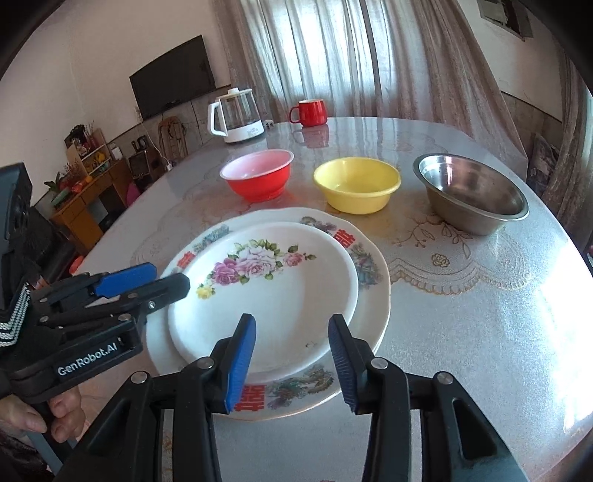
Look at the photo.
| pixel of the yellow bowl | (357,184) |
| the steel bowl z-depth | 0.24 m |
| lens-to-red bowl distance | 0.29 m |
